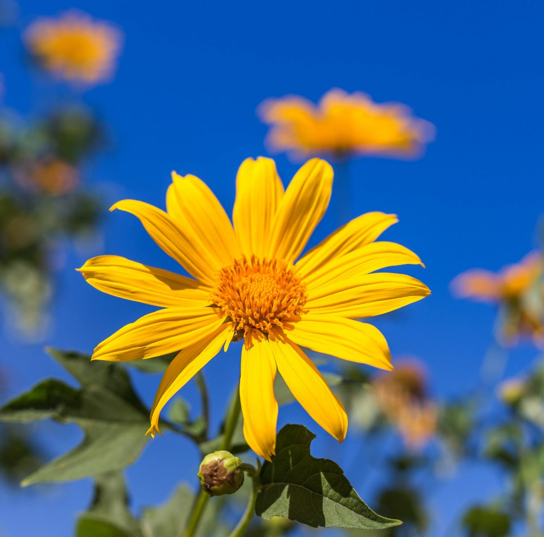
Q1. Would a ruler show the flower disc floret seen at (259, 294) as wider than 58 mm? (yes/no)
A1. no

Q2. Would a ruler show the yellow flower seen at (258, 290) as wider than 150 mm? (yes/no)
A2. no

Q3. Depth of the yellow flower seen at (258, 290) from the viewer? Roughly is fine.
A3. roughly 291 mm

